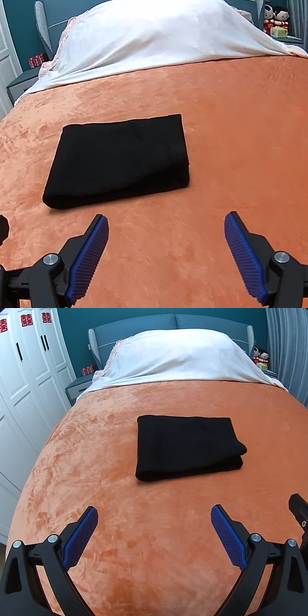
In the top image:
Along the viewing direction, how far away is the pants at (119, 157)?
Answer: 0.418 meters
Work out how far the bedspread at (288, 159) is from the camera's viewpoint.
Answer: 0.389 meters
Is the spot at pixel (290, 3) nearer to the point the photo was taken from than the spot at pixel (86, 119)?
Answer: No
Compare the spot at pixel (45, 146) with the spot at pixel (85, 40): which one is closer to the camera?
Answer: The spot at pixel (45, 146)
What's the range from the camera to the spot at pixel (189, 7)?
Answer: 0.903 meters
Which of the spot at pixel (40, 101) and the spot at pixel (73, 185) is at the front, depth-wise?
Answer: The spot at pixel (73, 185)
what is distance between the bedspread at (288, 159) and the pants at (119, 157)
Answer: 0.353 meters
